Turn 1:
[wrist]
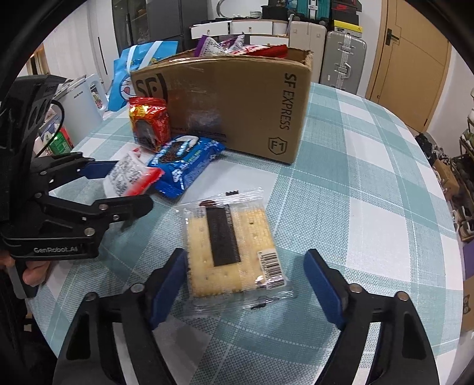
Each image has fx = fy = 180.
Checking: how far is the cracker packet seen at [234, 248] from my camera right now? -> About 125 mm
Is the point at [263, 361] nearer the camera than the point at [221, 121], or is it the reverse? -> The point at [263, 361]
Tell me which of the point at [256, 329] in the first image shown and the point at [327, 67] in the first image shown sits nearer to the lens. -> The point at [256, 329] in the first image shown
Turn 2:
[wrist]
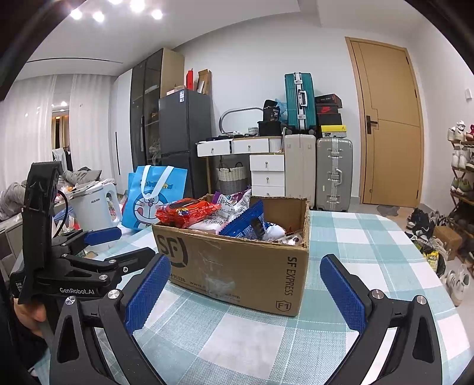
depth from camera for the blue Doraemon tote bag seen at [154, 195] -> About 614 mm
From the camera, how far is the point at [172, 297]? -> About 227 mm
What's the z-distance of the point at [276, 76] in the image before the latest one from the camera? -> About 119 mm
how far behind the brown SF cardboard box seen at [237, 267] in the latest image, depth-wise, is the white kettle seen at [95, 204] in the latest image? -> About 306 mm
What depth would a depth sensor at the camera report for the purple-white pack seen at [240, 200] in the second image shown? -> About 311 mm
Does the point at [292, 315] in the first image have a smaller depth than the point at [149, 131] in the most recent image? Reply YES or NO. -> YES
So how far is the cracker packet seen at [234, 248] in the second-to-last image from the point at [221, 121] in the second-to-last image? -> About 130 mm
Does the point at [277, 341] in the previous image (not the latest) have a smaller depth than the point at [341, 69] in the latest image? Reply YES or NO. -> YES
